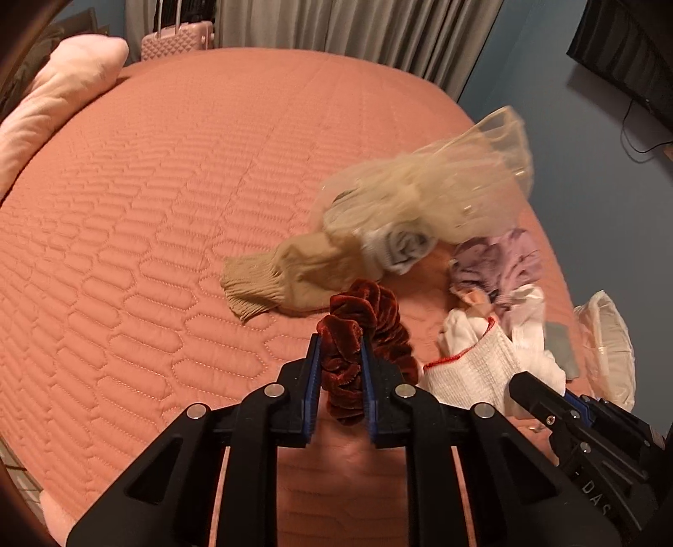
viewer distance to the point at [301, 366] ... 9.0 cm
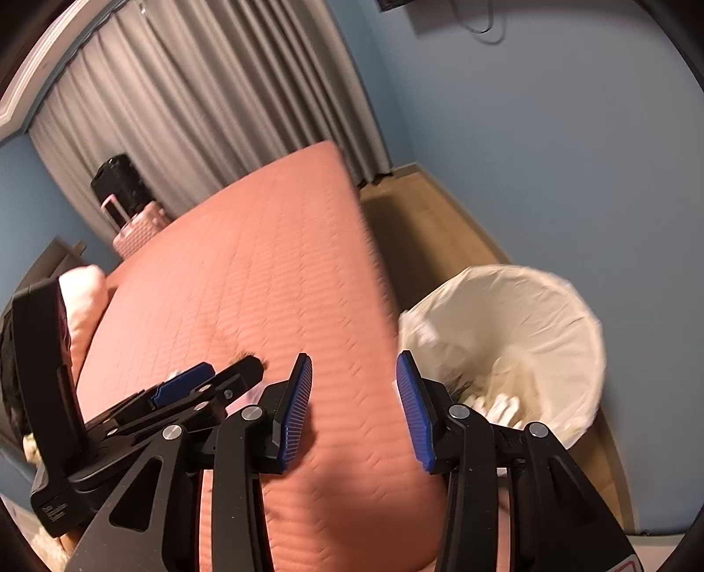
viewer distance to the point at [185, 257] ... 78.3 cm
